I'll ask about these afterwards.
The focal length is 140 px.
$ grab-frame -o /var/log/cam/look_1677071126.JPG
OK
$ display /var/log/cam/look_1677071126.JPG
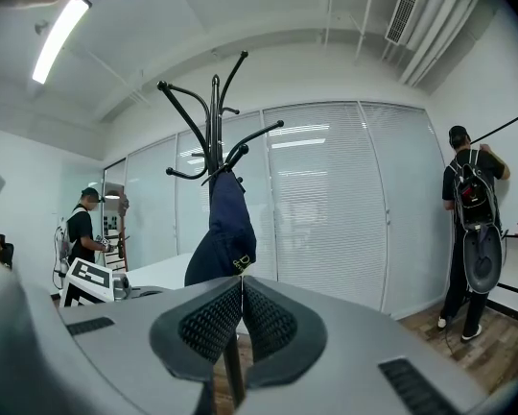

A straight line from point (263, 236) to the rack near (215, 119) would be 1.17 m long.
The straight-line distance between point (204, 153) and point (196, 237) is 1.35 m.
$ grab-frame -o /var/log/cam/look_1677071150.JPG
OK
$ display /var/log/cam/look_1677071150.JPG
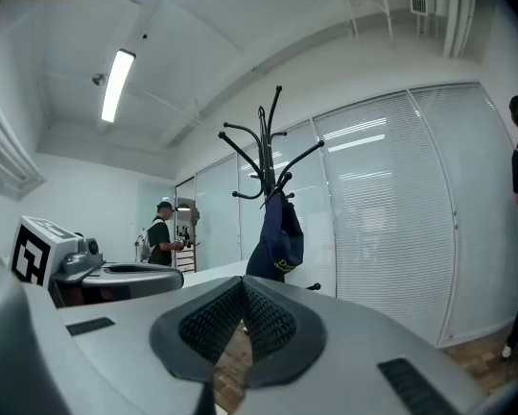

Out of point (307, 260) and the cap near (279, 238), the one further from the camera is point (307, 260).
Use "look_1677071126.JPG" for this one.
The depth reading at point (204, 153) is 0.35 m.
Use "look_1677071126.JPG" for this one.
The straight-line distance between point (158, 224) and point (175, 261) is 0.76 m.
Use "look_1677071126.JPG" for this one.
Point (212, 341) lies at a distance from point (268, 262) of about 1.40 m.
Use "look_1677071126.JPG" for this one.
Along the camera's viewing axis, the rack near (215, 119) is 0.37 m out.
